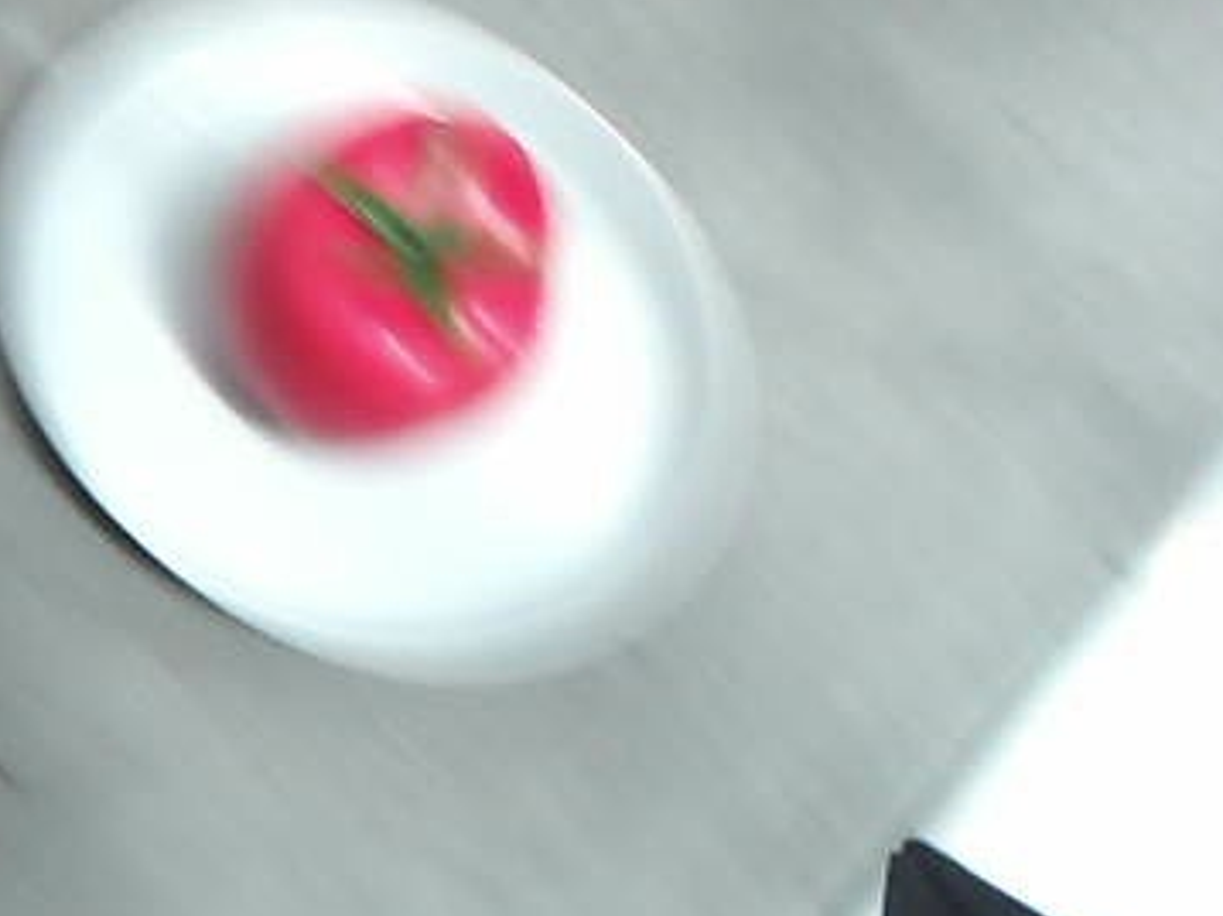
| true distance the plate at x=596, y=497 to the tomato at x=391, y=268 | 84 millimetres |
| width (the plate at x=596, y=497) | 210 millimetres |
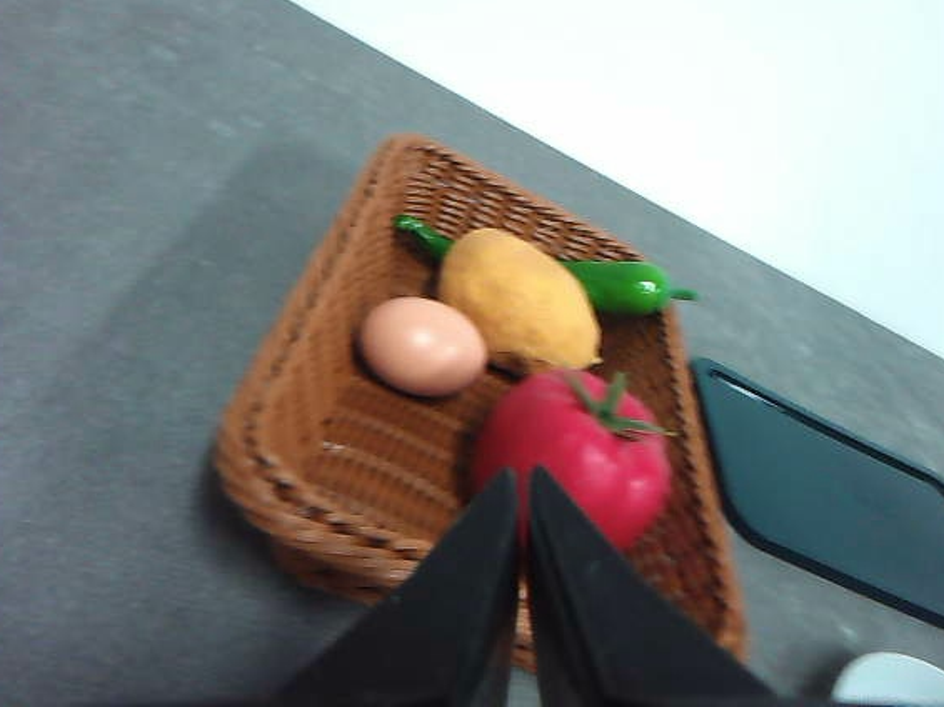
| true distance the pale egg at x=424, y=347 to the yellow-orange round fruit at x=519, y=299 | 59 millimetres |
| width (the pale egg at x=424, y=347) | 60 millimetres |
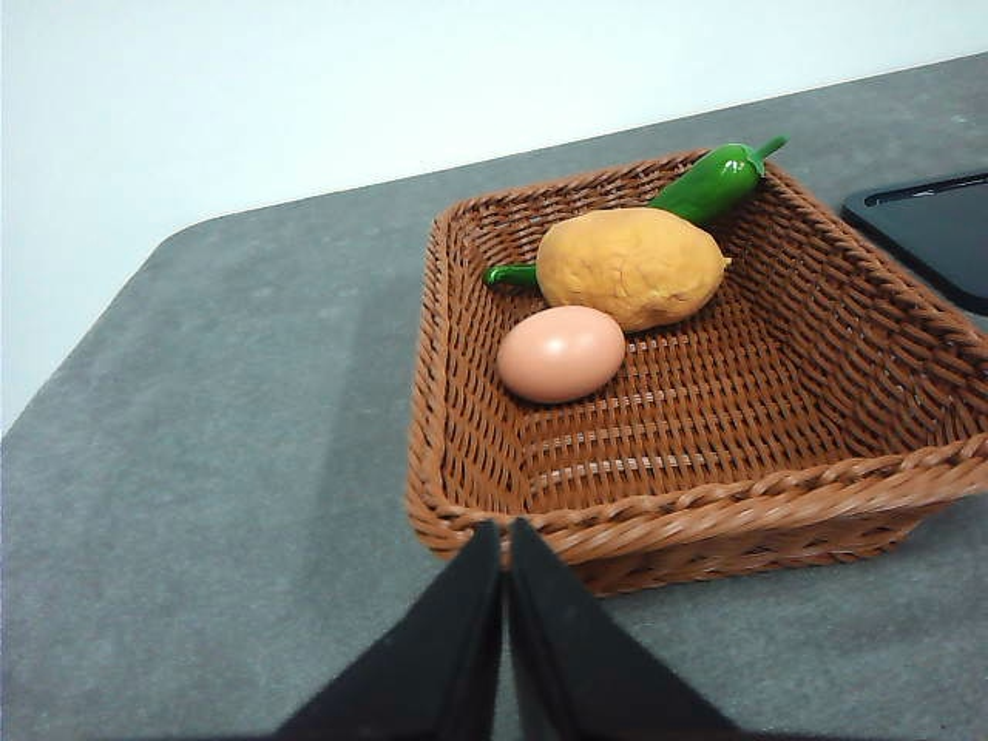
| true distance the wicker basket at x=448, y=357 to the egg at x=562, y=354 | 53 millimetres |
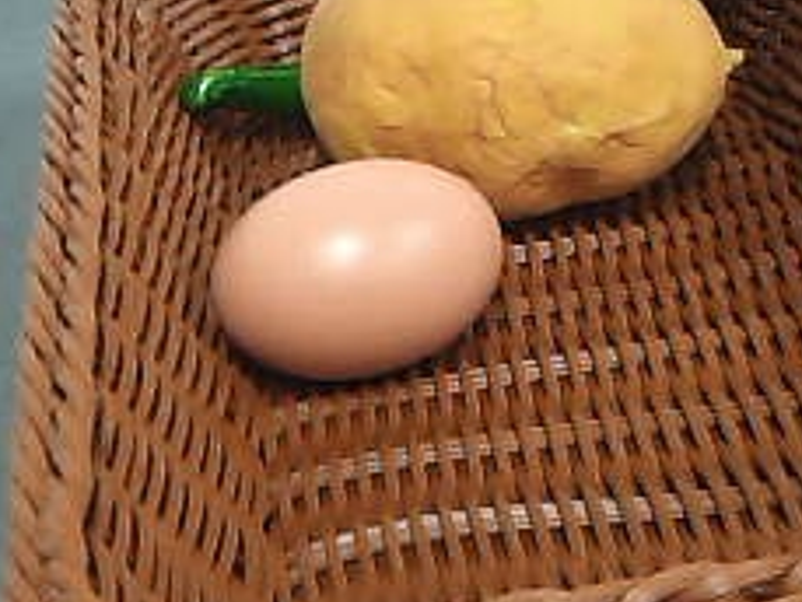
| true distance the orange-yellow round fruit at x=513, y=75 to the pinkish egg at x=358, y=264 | 57 millimetres |
